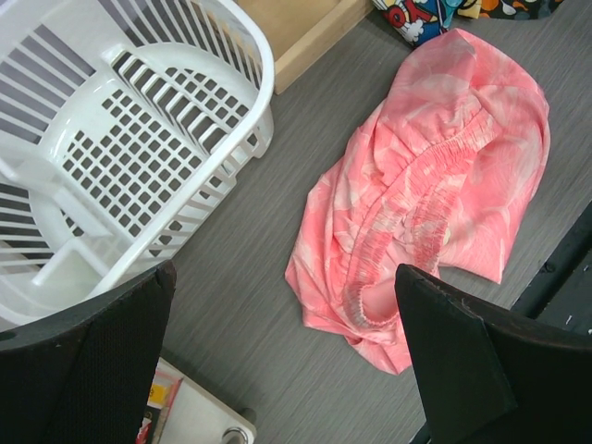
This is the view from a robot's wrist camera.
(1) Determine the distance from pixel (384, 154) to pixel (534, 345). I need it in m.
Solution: About 0.434m
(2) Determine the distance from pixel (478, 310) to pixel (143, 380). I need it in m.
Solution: About 0.103m
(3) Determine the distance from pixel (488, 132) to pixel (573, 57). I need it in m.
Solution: About 0.192m
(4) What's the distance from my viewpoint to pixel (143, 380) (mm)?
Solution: About 116mm
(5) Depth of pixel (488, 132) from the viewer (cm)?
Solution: About 44.9cm
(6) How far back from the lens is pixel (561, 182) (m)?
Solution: About 0.478m
